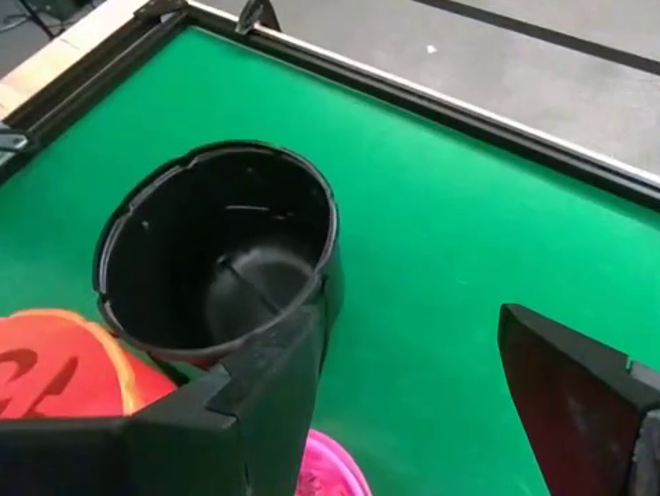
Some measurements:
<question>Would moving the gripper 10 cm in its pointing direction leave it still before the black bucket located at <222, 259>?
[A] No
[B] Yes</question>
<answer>B</answer>
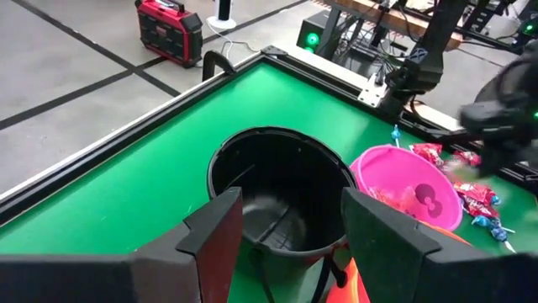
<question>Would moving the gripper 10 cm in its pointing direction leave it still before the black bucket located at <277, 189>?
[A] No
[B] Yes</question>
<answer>B</answer>
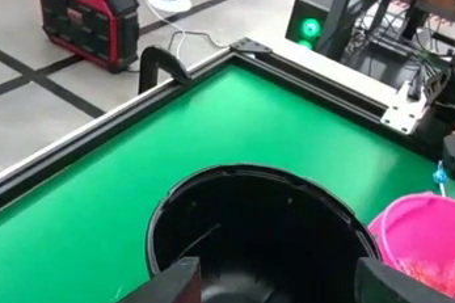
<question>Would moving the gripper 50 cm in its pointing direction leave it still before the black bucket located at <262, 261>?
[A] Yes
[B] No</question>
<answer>B</answer>
